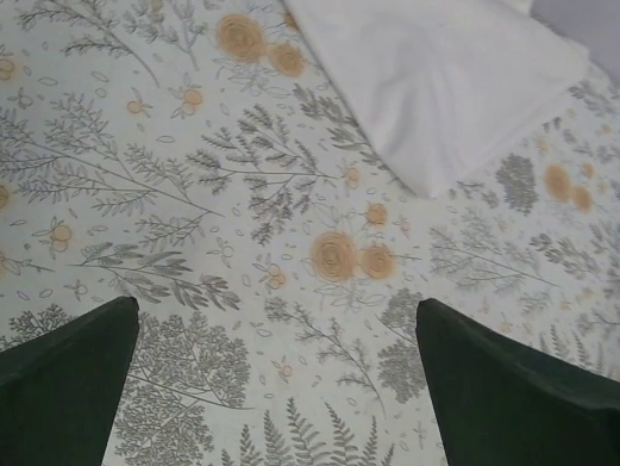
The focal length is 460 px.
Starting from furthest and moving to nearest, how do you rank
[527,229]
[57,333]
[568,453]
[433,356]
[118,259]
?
1. [527,229]
2. [118,259]
3. [433,356]
4. [57,333]
5. [568,453]

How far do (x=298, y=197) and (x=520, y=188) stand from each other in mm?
249

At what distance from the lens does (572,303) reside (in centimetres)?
47.9

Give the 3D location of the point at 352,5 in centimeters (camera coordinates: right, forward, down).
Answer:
(3.6, 40.1, -19.4)

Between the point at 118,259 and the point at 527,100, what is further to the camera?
the point at 527,100

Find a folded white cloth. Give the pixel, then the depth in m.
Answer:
[426,63], 0.421 m

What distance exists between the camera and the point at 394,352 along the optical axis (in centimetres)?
37.0

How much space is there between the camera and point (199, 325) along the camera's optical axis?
0.303m

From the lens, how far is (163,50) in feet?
1.068

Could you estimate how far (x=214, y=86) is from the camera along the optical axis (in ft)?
1.112

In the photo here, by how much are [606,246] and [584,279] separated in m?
0.058

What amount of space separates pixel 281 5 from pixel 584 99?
1.251ft

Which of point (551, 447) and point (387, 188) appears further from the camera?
point (387, 188)

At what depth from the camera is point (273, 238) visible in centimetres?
33.9

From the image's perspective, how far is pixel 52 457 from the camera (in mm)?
92

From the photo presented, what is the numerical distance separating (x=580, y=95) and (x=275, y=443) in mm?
506

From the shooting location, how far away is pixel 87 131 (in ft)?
0.959

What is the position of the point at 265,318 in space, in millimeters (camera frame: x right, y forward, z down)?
(-31, 325, 61)
